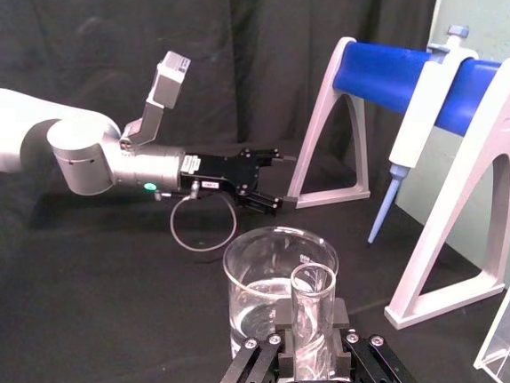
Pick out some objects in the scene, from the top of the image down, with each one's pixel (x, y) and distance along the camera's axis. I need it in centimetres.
- blue and white pipette: [438, 74]; 33.0 cm
- clear glass beaker: [258, 265]; 33.1 cm

